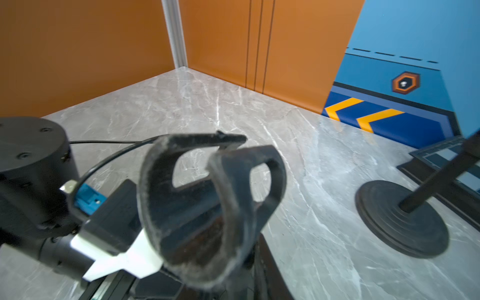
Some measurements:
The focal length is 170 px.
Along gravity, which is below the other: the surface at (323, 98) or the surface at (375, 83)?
surface at (323, 98)

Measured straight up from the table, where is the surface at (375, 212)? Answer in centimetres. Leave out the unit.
2

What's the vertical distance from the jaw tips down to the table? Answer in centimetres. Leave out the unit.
15

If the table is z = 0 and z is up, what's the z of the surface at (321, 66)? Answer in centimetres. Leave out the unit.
10

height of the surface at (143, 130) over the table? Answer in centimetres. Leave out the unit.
0

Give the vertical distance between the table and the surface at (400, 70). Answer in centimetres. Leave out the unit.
13

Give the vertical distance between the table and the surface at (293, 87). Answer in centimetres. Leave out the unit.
3

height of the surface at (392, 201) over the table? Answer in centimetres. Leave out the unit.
2

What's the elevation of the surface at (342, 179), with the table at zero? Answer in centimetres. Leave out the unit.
0

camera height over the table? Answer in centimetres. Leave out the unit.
25

